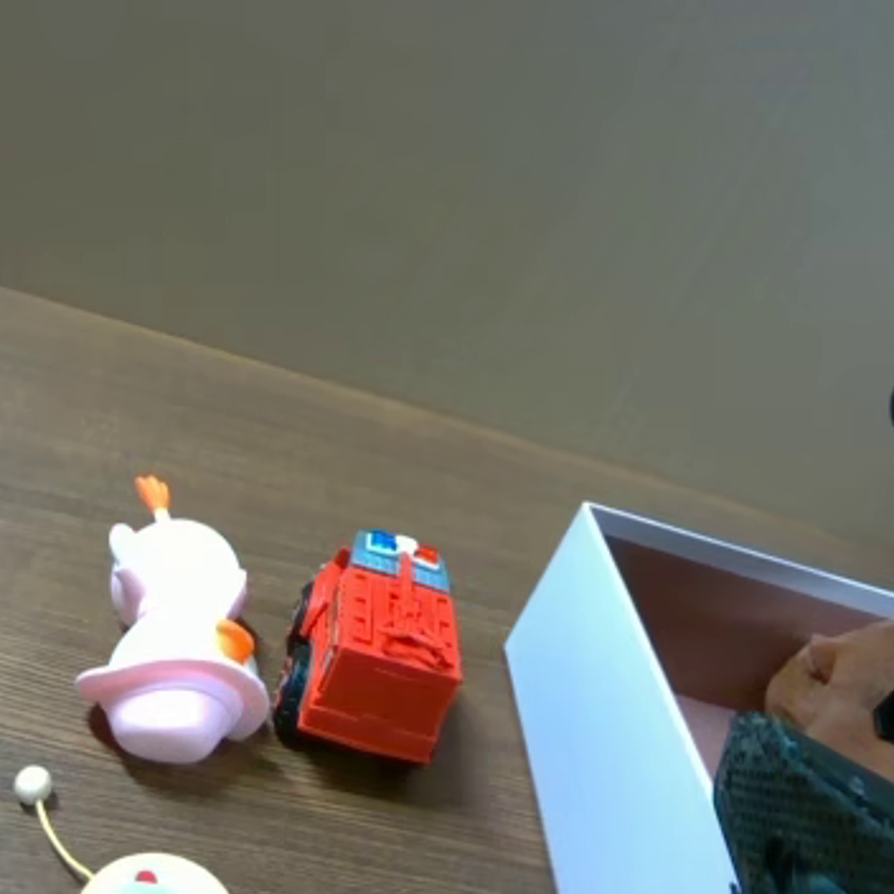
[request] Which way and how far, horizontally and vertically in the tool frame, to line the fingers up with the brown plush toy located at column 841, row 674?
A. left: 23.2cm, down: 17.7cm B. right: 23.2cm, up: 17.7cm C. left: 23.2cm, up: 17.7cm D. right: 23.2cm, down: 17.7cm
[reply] D. right: 23.2cm, down: 17.7cm
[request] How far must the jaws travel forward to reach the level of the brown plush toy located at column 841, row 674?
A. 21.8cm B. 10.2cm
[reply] A. 21.8cm
